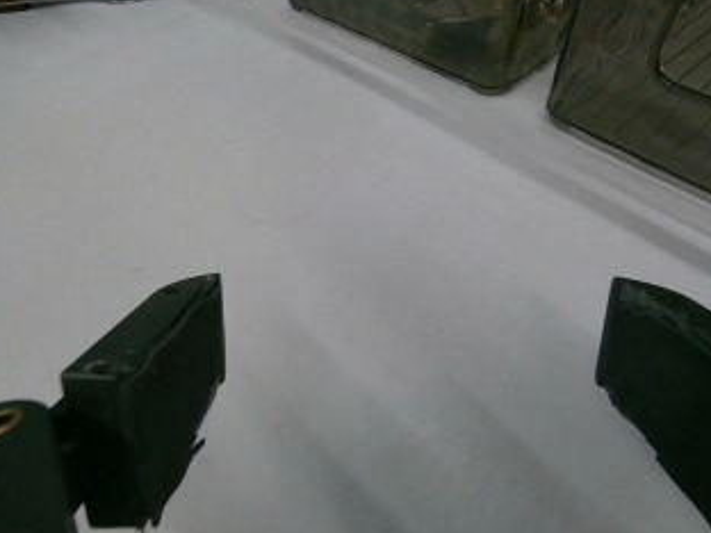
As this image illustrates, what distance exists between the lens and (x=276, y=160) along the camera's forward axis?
196 millimetres

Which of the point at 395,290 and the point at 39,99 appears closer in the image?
the point at 395,290

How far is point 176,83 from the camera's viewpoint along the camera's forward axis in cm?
23.9

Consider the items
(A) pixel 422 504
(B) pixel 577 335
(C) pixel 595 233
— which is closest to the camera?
(A) pixel 422 504

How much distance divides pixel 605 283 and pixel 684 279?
2.4cm

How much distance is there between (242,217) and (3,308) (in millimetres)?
81

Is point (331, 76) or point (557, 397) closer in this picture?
point (557, 397)

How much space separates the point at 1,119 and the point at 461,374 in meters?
0.239

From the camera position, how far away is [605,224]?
0.163 m

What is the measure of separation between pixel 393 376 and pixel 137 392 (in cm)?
8.3

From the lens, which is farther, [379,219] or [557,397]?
[379,219]

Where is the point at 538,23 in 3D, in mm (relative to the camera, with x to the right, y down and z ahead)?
(75, -99, 201)

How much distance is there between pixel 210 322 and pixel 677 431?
0.076 meters

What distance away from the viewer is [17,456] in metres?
0.053

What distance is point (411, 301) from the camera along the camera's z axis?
149mm

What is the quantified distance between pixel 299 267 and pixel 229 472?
0.214 feet

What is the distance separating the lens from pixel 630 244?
157 mm

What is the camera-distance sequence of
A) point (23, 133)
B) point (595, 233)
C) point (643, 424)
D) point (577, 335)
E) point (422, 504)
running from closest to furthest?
point (643, 424) < point (422, 504) < point (577, 335) < point (595, 233) < point (23, 133)

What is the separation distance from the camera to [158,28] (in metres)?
0.279

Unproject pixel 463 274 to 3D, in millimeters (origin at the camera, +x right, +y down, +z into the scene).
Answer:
(34, 3, 154)

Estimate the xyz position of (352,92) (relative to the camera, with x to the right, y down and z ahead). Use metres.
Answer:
(-0.001, -0.078, 0.222)

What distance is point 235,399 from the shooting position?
133 mm

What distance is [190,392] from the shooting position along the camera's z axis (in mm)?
77
